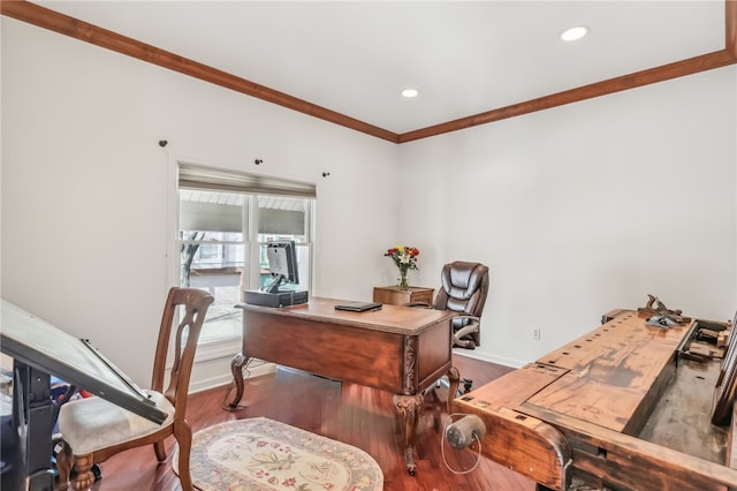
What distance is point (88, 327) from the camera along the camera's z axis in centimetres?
246

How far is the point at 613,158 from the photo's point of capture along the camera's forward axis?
3.18m

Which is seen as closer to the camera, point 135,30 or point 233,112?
point 135,30

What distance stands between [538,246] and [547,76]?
155 centimetres

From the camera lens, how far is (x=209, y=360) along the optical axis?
310cm

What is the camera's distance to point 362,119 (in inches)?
165

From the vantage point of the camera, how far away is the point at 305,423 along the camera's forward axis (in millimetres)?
2490

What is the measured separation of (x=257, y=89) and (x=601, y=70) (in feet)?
9.69

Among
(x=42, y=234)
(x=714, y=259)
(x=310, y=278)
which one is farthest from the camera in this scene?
(x=310, y=278)

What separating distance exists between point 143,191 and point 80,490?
200cm

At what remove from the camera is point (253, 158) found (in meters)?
3.35

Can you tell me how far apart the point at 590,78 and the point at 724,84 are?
89 centimetres

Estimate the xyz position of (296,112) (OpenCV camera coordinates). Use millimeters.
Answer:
(-737, -1361, 3699)

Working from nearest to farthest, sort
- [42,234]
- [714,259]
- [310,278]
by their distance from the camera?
1. [42,234]
2. [714,259]
3. [310,278]

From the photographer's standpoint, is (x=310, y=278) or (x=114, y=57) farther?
(x=310, y=278)

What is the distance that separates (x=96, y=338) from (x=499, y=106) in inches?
159

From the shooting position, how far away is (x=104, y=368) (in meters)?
1.37

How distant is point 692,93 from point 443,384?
9.92 feet

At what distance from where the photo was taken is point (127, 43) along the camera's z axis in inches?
101

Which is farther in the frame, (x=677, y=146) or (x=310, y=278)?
(x=310, y=278)

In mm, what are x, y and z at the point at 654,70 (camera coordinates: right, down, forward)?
(2318, -1413, 2928)

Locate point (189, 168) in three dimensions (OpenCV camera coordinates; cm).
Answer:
(-147, -63, 296)

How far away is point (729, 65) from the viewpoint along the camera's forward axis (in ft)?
8.76
